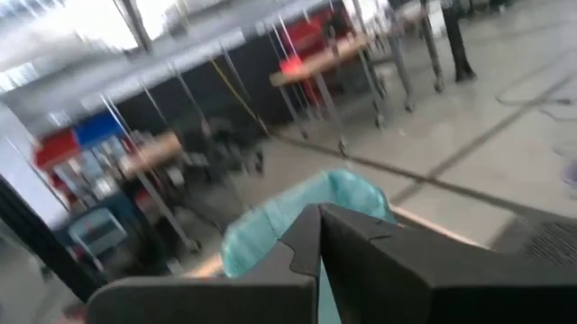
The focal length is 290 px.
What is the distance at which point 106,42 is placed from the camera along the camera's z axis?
3.980m

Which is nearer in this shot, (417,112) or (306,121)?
(417,112)

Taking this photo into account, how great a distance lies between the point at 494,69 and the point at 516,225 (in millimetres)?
3467

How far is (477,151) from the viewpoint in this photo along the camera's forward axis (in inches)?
88.39

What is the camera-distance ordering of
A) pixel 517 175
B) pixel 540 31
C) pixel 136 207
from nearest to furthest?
pixel 517 175 < pixel 136 207 < pixel 540 31

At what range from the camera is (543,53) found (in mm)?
3279

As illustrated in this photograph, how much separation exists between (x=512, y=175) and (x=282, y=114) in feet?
11.839

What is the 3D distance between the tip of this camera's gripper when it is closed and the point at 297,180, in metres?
3.066

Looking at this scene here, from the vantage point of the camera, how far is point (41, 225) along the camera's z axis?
63.2 cm

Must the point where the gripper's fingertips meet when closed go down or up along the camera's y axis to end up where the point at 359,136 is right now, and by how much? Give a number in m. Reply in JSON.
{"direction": "up", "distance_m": 0.352}

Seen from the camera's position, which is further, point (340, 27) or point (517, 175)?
point (340, 27)

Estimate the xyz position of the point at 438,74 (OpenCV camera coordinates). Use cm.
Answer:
(187.5, -113.4, 366.3)

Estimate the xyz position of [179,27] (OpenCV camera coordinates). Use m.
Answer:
(-1.592, -1.981, 4.207)

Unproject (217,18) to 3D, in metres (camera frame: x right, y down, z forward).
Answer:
(-1.069, -2.163, 4.313)

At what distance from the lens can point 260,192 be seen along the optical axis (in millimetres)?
3320

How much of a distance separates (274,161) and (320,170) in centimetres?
104.5

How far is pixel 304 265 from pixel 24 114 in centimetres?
535.2

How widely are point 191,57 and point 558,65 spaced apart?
4410mm

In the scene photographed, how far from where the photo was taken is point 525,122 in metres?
2.298

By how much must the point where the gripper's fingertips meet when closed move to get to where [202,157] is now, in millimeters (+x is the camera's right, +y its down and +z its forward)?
(-186, -33, 477)

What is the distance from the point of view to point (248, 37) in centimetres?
452.4

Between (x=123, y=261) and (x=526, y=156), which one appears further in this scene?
(x=123, y=261)

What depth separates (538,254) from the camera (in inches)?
28.60

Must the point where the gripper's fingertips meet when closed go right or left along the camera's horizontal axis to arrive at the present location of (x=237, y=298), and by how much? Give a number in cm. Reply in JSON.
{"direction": "left", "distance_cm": 1.7}

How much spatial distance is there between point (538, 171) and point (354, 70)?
233.1 centimetres

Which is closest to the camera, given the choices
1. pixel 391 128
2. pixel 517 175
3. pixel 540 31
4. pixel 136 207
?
pixel 517 175

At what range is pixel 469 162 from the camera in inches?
85.31
